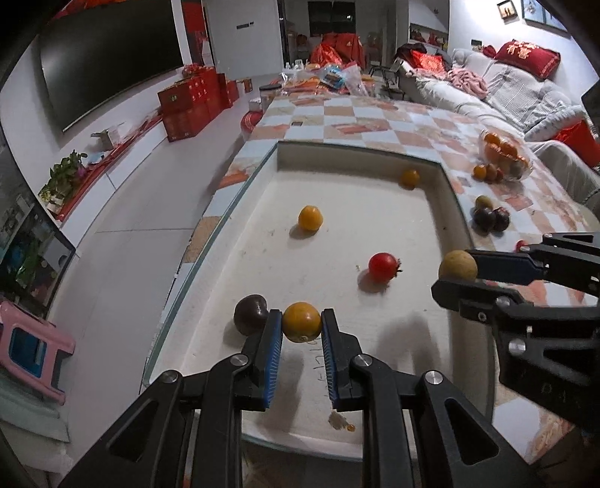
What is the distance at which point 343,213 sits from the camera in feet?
0.738

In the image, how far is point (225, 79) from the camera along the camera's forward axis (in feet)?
6.428

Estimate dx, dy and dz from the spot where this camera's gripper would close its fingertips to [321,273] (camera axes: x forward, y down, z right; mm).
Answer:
(52, -22, 15)

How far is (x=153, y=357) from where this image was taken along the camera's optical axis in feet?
0.372

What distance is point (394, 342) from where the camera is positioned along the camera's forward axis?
0.472 feet

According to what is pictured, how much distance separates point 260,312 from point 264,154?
261 mm

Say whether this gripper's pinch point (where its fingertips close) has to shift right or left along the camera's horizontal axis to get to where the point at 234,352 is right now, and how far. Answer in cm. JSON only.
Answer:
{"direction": "left", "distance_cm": 4.7}

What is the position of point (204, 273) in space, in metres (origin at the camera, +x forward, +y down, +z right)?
(0.165, 0.013, -0.075)

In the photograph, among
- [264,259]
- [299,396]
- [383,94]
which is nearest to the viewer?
[299,396]

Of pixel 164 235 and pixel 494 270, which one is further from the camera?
pixel 164 235

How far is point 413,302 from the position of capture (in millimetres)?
162

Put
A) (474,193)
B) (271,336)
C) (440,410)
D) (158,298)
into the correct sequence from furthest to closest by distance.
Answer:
(158,298)
(474,193)
(271,336)
(440,410)

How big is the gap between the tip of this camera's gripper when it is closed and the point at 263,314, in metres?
0.027

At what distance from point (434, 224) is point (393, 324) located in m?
0.125

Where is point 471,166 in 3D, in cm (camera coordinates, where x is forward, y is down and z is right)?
(29.7, -15.6, 29.1)

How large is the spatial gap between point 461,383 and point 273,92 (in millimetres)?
1035

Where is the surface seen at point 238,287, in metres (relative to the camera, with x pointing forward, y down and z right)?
(0.180, 0.024, -0.052)

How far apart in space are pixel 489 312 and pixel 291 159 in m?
0.272

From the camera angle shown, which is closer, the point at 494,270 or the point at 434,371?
the point at 434,371

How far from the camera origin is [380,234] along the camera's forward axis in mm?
206

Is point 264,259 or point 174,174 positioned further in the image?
point 174,174

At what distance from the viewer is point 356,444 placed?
104 mm

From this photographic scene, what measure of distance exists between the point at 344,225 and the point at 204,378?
7.04 inches

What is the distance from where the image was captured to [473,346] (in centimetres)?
12.2

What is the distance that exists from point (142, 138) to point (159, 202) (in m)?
0.838

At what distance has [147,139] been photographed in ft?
4.913

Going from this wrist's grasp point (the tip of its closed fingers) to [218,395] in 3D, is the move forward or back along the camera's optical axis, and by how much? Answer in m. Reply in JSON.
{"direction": "back", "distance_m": 0.072}
